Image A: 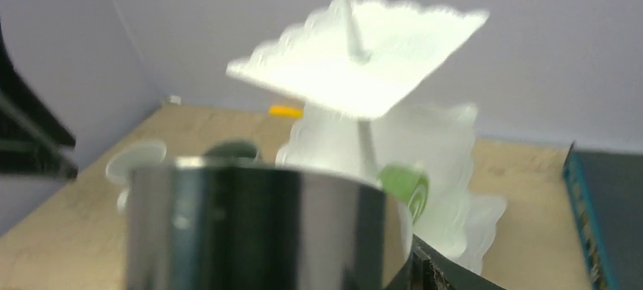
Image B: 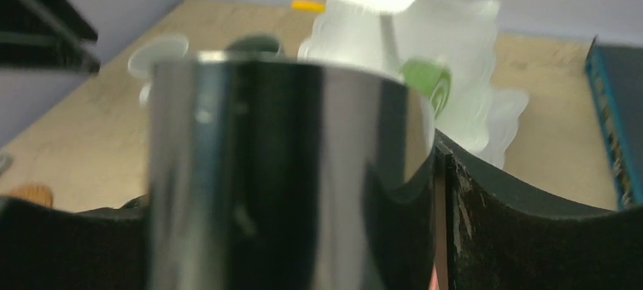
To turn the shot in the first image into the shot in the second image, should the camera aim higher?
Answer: no
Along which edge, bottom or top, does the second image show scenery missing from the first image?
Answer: bottom
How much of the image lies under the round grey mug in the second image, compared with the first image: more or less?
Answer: more
